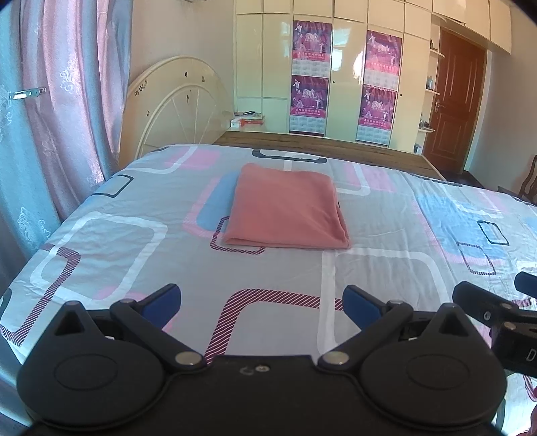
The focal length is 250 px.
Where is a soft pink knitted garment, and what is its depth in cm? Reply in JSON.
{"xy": [278, 208], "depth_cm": 50.9}
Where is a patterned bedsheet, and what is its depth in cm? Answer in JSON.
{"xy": [150, 229], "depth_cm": 49.0}
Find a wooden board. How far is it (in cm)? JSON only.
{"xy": [381, 156], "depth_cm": 183.6}
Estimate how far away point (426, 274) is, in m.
0.407
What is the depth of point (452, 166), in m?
2.851
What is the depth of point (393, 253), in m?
0.458
